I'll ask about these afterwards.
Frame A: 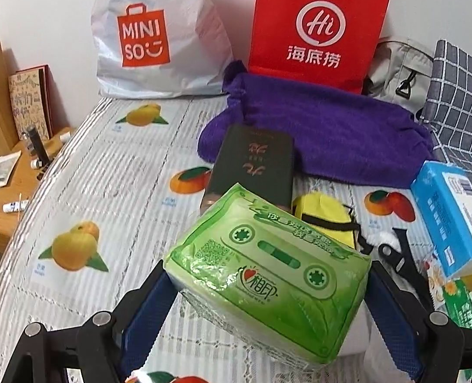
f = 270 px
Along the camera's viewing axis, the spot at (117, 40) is 349 millimeters out.
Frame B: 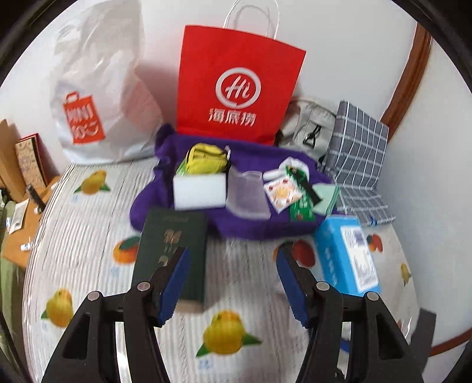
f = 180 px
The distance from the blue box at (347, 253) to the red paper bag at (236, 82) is 349 millimeters.
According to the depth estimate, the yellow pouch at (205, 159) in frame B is 271 millimeters from the camera.
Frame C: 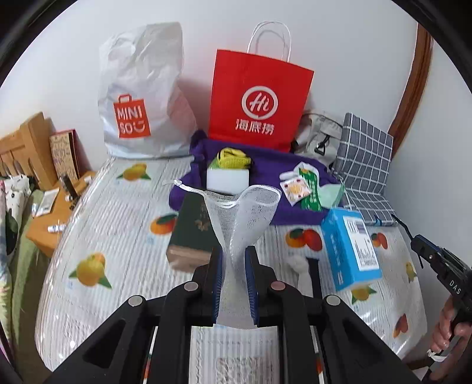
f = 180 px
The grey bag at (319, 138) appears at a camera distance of 451 millimeters.
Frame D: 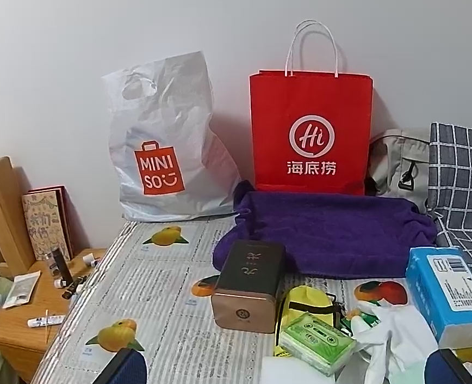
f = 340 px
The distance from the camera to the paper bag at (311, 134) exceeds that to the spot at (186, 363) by 253 millimeters.
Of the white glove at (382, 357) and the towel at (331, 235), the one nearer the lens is the white glove.
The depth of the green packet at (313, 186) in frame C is 403 millimeters.
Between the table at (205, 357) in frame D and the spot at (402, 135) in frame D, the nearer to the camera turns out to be the table at (205, 357) in frame D.
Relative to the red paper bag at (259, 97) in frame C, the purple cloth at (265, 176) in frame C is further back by 69 millimeters.
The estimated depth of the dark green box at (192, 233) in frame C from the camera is 232 millimeters.
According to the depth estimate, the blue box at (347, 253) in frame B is 234 millimeters from the camera.
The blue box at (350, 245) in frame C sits 264 millimeters from the camera.
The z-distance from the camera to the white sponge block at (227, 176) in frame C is 338 millimeters.
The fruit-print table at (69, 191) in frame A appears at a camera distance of 297 millimeters.
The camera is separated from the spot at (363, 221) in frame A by 298 millimeters.
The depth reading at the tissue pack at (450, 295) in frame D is 351 millimeters.
